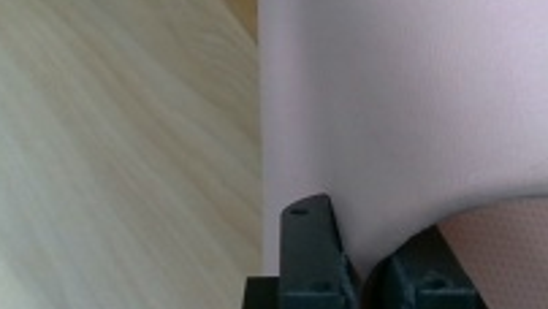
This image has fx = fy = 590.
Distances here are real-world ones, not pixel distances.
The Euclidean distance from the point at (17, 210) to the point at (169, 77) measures 11 cm.
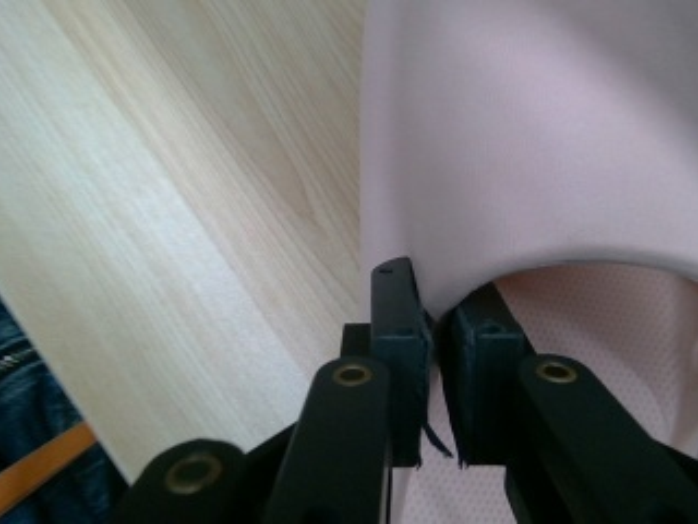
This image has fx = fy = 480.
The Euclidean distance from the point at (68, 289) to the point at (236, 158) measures 9 cm.
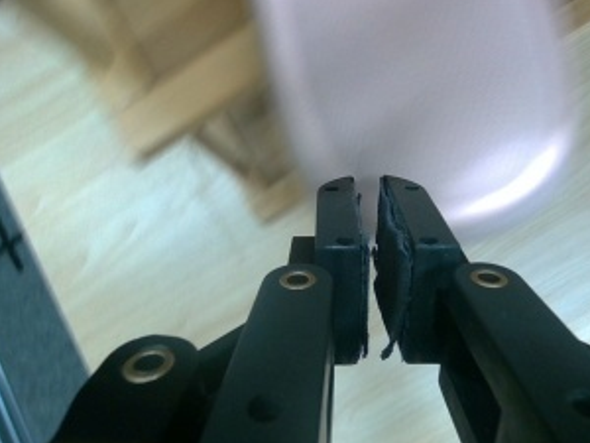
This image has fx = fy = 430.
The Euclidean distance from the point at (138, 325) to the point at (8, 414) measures 118 cm.
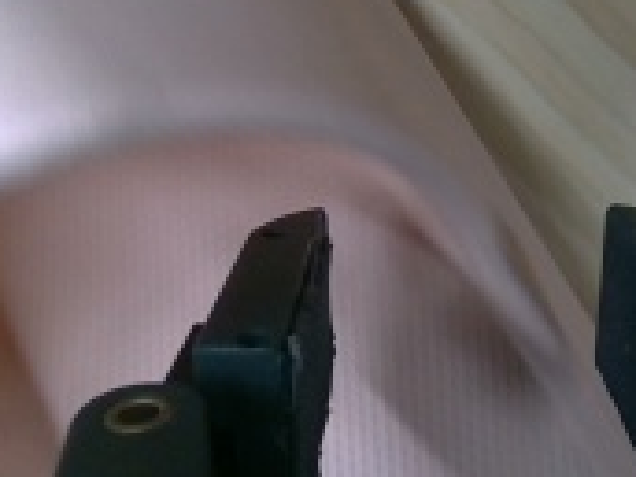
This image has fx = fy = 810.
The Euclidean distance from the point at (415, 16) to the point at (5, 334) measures 10 cm.
